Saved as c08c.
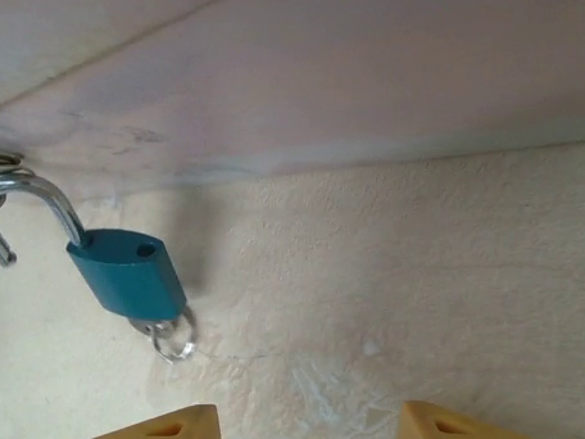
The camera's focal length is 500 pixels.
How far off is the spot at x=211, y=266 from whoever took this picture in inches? 5.5
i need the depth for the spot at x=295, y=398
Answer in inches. 4.6
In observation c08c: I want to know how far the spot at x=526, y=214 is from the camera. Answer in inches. 3.5
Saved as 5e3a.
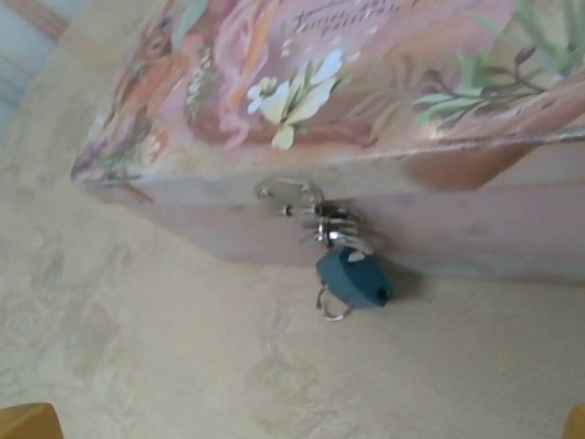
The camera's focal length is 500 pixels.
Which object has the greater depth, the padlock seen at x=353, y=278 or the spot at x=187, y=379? spot at x=187, y=379
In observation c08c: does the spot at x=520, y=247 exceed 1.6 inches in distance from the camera yes
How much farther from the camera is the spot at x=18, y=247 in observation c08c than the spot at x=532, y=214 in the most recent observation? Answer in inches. 4.2
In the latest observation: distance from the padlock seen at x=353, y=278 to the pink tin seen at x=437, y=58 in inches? 3.2
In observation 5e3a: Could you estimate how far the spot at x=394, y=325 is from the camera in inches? 7.3
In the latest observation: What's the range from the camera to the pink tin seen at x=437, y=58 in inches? 4.5
